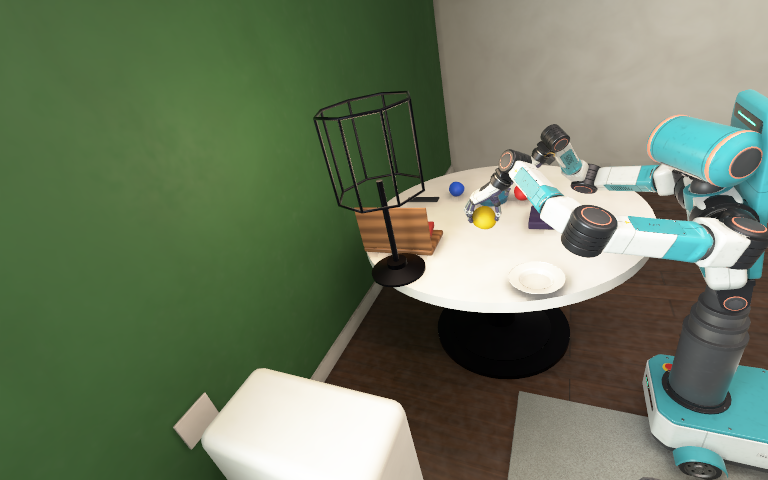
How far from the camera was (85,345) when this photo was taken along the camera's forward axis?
99.3cm

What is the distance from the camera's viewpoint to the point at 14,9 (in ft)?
2.753

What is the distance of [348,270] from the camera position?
2.216 m

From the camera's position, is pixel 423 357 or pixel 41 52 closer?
pixel 41 52

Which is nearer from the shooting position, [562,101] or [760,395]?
[760,395]

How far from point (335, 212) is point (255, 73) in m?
0.808

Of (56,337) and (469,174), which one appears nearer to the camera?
(56,337)

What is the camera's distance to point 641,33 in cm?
294.0

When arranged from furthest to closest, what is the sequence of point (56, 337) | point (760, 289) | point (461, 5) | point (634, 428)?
point (461, 5)
point (760, 289)
point (634, 428)
point (56, 337)

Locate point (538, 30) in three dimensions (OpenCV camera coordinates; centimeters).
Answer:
(132.7, -179.9, 318.7)

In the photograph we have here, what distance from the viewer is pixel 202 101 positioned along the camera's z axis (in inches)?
50.46

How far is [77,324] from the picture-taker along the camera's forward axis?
97.4 centimetres

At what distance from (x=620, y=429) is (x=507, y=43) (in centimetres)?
312.5

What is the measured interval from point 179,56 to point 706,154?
150.6 centimetres

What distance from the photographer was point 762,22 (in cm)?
265.6

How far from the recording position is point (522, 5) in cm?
313.8

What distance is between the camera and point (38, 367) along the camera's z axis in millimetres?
904

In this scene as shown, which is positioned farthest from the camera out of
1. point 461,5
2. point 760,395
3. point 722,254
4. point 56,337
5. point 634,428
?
point 461,5

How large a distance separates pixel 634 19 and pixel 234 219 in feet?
11.070

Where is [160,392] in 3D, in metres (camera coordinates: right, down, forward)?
(-0.715, 0.488, 1.188)

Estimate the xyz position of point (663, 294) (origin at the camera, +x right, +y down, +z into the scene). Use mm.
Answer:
(1551, 302, 2059)

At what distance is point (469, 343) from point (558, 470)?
69.3cm

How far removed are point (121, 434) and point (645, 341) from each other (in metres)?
2.184
